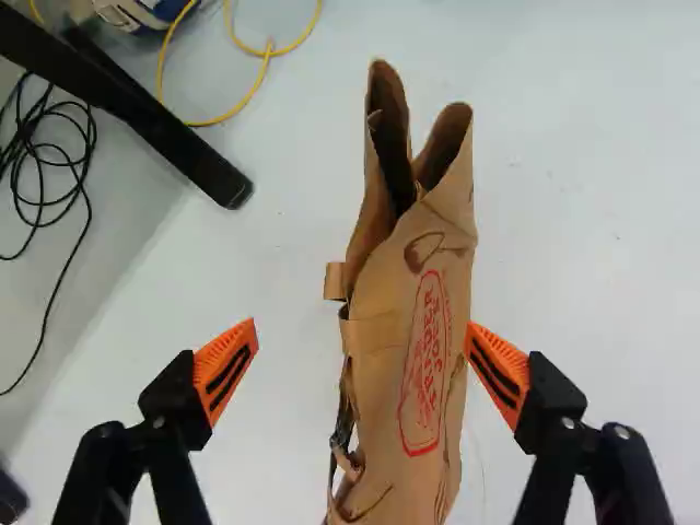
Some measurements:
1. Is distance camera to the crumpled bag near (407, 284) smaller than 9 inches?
yes
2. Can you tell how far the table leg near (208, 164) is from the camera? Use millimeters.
approximately 447 millimeters
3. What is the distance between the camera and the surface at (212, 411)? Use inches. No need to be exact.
approximately 5 inches
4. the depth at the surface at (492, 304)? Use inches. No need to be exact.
approximately 17 inches
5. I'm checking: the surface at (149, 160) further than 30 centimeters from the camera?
yes
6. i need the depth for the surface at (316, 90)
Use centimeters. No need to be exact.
approximately 47 centimeters
